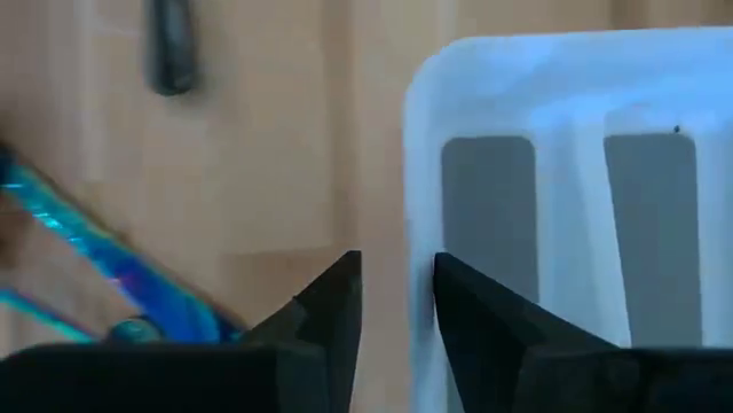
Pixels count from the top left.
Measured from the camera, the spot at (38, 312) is 14.1 centimeters away.
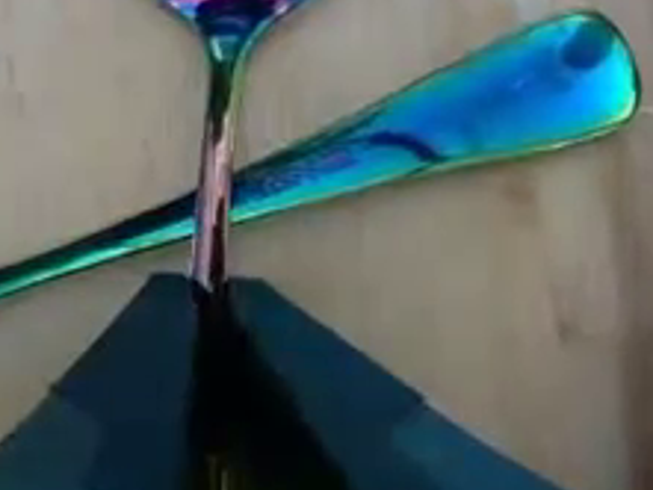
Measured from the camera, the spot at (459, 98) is 10.7 centimeters away.
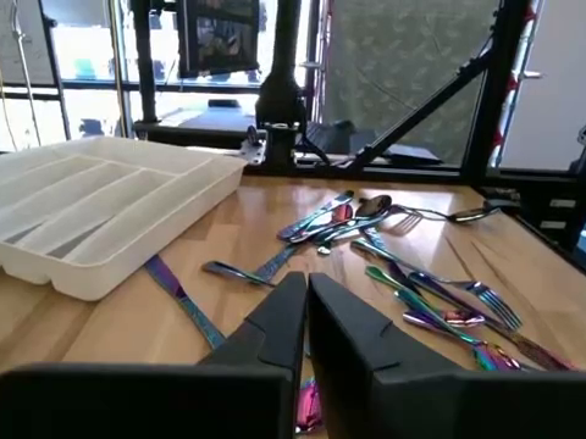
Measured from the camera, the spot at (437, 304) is 41.3 centimeters away.
